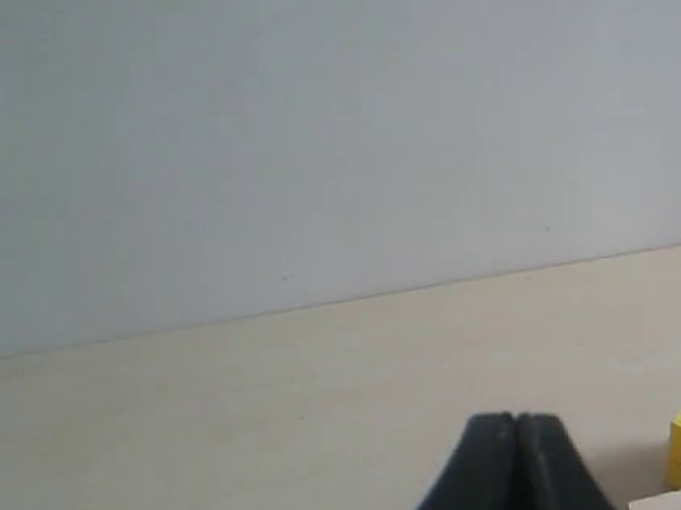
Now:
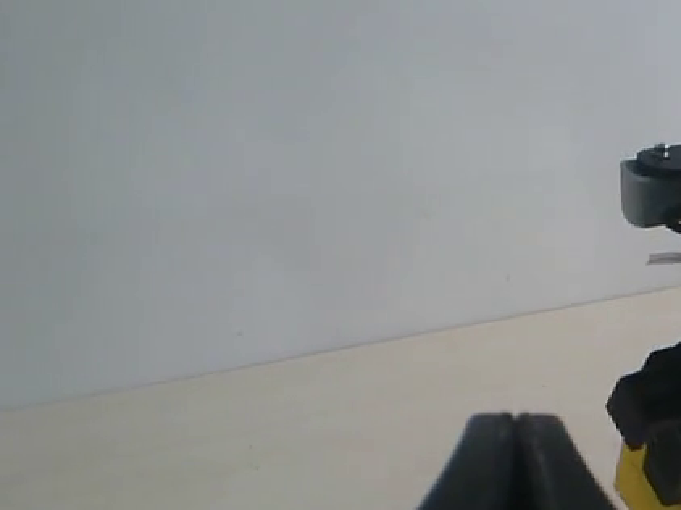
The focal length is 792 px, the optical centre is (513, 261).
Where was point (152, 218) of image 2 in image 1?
[197, 170]
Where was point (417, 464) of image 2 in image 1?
[453, 421]
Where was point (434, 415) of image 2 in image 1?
[472, 371]
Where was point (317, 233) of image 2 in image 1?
[358, 184]
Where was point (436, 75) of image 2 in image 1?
[480, 25]
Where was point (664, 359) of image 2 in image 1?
moved
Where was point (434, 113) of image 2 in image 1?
[478, 65]
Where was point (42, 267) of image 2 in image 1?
[94, 215]
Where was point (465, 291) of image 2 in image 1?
[505, 241]
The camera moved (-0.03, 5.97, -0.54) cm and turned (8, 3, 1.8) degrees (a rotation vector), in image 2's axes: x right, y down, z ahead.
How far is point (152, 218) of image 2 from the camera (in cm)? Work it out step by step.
In image 1: (197, 170)
Lens distortion: small
Corrected for the turn = (197, 170) rotated by (-8, -3, -1.8) degrees = (149, 291)
Disparity in y = 291 - 218 = 73 px
Pixels from centre = 291 - 261 = 30 px
Depth = (focal length × move down - pixels from centre × move ahead) / disparity = (792 × 5.97 - 30 × (-0.54)) / 73 = (4728.24 - (-16.2)) / 73 = 4744.44 / 73 = 65.0 cm
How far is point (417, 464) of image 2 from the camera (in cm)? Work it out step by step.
In image 1: (453, 421)
Lens distortion: small
Corrected for the turn = (453, 421) rotated by (-8, -3, -1.8) degrees = (415, 544)
Disparity in y = 544 - 464 = 80 px
Pixels from centre = 544 - 261 = 283 px
Depth = (focal length × move down - pixels from centre × move ahead) / disparity = (792 × 5.97 - 283 × (-0.54)) / 80 = (4728.24 - (-152.82)) / 80 = 4881.06 / 80 = 61.0 cm
